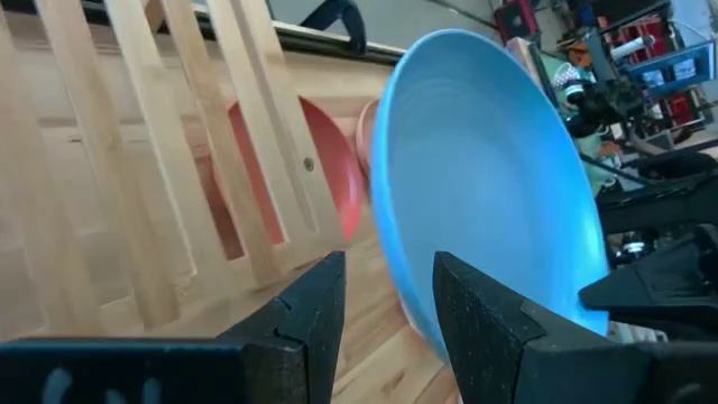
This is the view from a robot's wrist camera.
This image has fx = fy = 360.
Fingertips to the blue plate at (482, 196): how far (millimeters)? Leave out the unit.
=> 125
